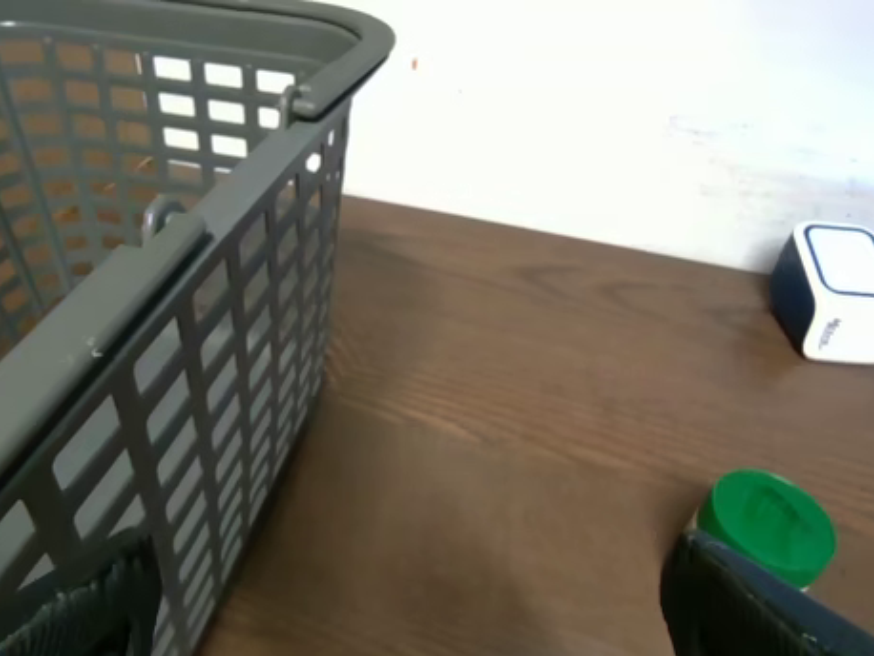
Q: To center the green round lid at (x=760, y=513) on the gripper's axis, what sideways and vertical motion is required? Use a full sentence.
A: The alignment correction needed for the green round lid at (x=760, y=513) in the gripper's frame is 19.9 centimeters to the right and 16.5 centimeters down.
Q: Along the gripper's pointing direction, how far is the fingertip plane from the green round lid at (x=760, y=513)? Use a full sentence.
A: Along the gripper's pointing direction, the green round lid at (x=760, y=513) lies ahead of the fingertips by 19.8 centimeters.
